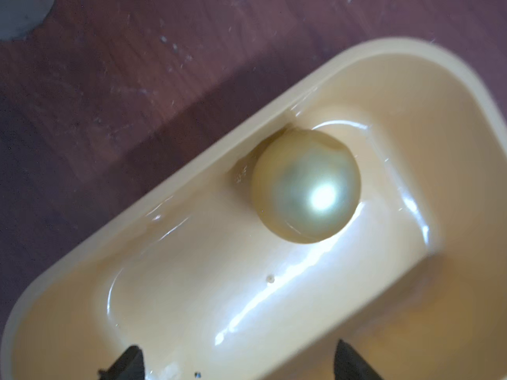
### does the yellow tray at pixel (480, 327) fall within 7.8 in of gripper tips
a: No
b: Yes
b

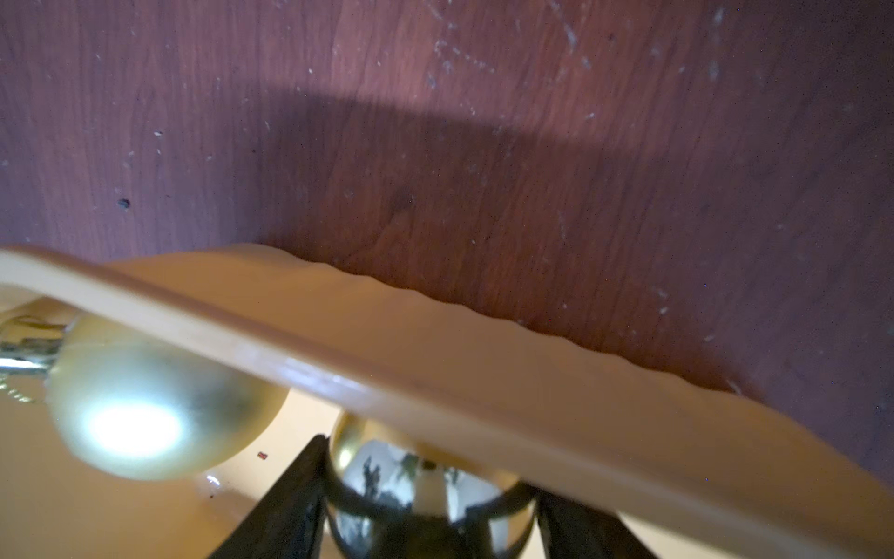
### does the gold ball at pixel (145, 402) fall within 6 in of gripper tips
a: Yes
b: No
a

